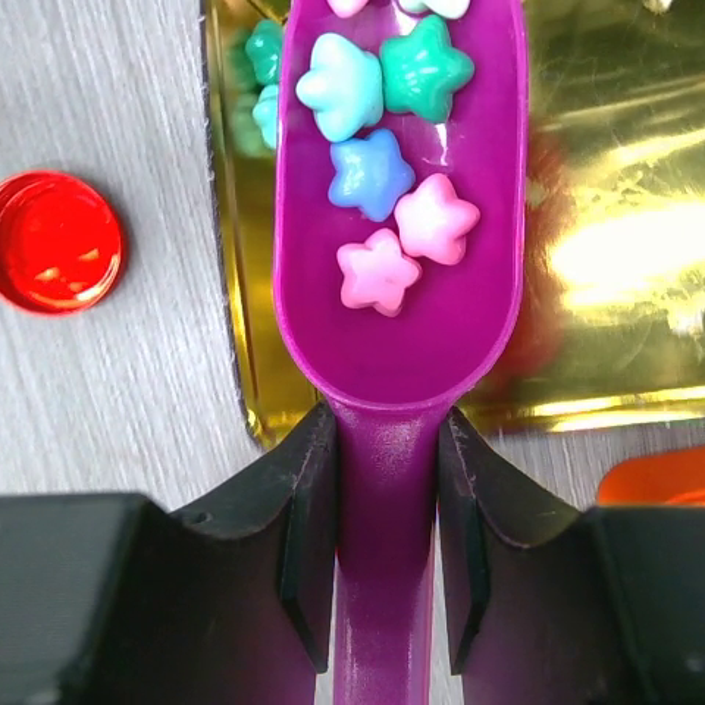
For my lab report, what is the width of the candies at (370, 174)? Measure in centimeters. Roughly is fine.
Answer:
2 centimeters.
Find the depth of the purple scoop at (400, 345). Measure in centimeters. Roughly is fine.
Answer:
13 centimeters.
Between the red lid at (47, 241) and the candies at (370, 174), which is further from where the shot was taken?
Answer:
The red lid.
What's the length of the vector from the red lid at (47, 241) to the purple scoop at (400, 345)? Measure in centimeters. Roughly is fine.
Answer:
22 centimeters.
